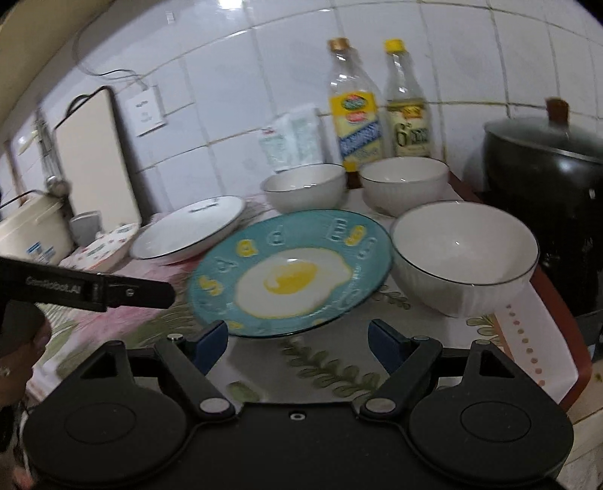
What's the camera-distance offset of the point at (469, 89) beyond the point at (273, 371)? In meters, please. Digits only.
0.168
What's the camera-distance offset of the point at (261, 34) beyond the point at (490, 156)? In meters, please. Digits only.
0.077
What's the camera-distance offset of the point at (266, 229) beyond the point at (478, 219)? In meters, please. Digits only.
0.132
